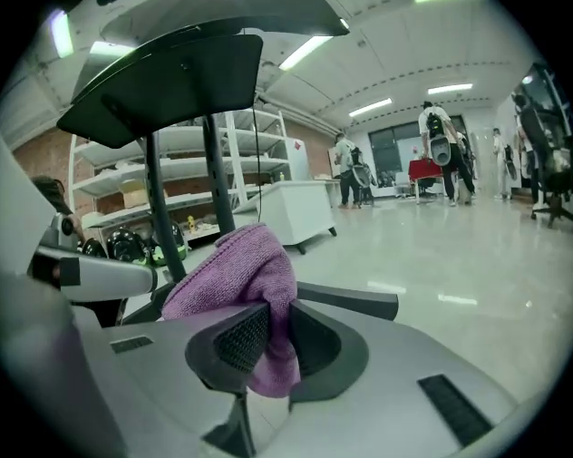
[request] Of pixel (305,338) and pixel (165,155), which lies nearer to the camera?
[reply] pixel (305,338)
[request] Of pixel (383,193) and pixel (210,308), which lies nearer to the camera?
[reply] pixel (210,308)
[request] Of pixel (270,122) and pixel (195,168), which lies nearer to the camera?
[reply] pixel (195,168)
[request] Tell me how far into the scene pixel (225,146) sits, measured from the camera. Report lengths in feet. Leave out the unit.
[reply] 6.5
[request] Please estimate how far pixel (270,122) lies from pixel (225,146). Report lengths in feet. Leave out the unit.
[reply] 3.2
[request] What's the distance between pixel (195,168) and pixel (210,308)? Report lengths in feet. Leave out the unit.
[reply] 6.7
